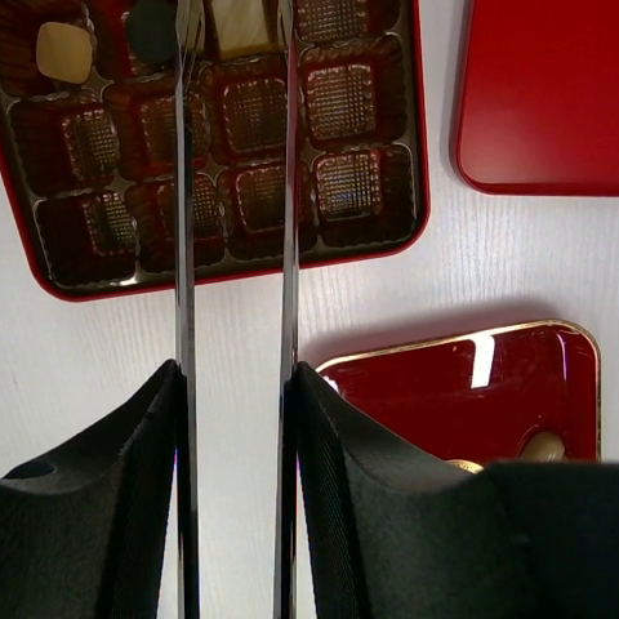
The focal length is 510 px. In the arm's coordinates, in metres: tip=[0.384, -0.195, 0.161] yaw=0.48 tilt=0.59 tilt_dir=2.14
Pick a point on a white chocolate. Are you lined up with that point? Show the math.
White chocolate: at (63, 44)
Going straight down, the gripper lands at: (253, 271)
Error right in the image ≈ -0.090 m
Error up in the image ≈ 0.113 m
Image right, in the arm's axes = (cos(yaw), sin(yaw)) = (cos(0.48), sin(0.48)) = (0.887, 0.462)
Image up, in the arm's axes = (-sin(yaw), cos(yaw)) = (-0.462, 0.887)
Move = error right * image right + error up * image up = -0.090 * (0.887, 0.462) + 0.113 * (-0.462, 0.887) = (-0.132, 0.059) m
Target = tip + move = (0.384, -0.195) + (-0.132, 0.059) = (0.252, -0.136) m
Length of the move = sqrt((-0.132)^2 + 0.059^2) = 0.145 m
Lined up (within 0.02 m)? 0.145 >= 0.02, so no
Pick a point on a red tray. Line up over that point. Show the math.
Red tray: at (471, 396)
Going straight down, the gripper lands at: (253, 271)
Error right in the image ≈ 0.132 m
Error up in the image ≈ -0.074 m
Image right, in the arm's axes = (cos(yaw), sin(yaw)) = (cos(0.48), sin(0.48)) = (0.887, 0.462)
Image up, in the arm's axes = (-sin(yaw), cos(yaw)) = (-0.462, 0.887)
Move = error right * image right + error up * image up = 0.132 * (0.887, 0.462) + (-0.074) * (-0.462, 0.887) = (0.151, -0.005) m
Target = tip + move = (0.384, -0.195) + (0.151, -0.005) = (0.535, -0.200) m
Length of the move = sqrt(0.151^2 + (-0.005)^2) = 0.151 m
Already lined up (within 0.02 m)? 0.151 >= 0.02, so no
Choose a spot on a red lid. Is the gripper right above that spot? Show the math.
Red lid: at (560, 97)
Going straight down, the gripper lands at: (253, 271)
Error right in the image ≈ 0.150 m
Error up in the image ≈ 0.092 m
Image right, in the arm's axes = (cos(yaw), sin(yaw)) = (cos(0.48), sin(0.48)) = (0.887, 0.462)
Image up, in the arm's axes = (-sin(yaw), cos(yaw)) = (-0.462, 0.887)
Move = error right * image right + error up * image up = 0.150 * (0.887, 0.462) + 0.092 * (-0.462, 0.887) = (0.091, 0.151) m
Target = tip + move = (0.384, -0.195) + (0.091, 0.151) = (0.475, -0.044) m
Length of the move = sqrt(0.091^2 + 0.151^2) = 0.176 m
Lined up (within 0.02 m)? 0.176 >= 0.02, so no
